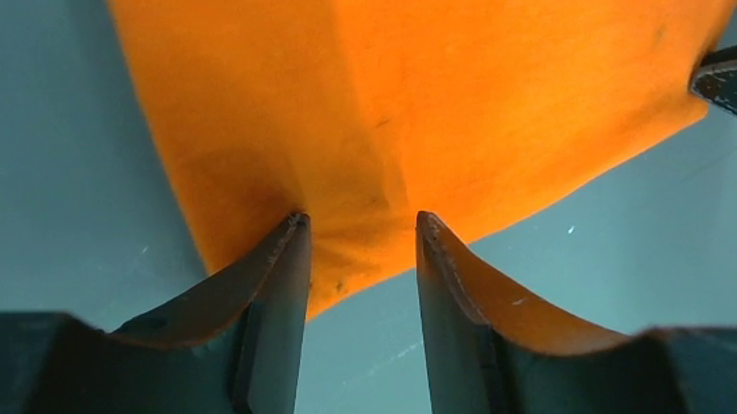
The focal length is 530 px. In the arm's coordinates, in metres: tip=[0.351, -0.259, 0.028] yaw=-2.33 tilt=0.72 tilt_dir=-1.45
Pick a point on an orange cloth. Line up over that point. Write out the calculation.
Orange cloth: at (379, 27)
Going straight down, the gripper lands at: (351, 218)
Error right in the image ≈ 0.008 m
Error up in the image ≈ 0.054 m
Image right, in the arm's axes = (cos(yaw), sin(yaw)) = (cos(-2.33), sin(-2.33)) = (-0.688, -0.725)
Image up, in the arm's axes = (-sin(yaw), cos(yaw)) = (0.725, -0.688)
Move = error right × image right + error up × image up = 0.008 × (-0.688, -0.725) + 0.054 × (0.725, -0.688) = (0.034, -0.043) m
Target = tip + move = (0.351, -0.259) + (0.034, -0.043) = (0.385, -0.302) m
Distance to move = √(0.034² + (-0.043)²) = 0.055 m
Lined up before moving (within 0.02 m)? 0.055 ≥ 0.02, so no
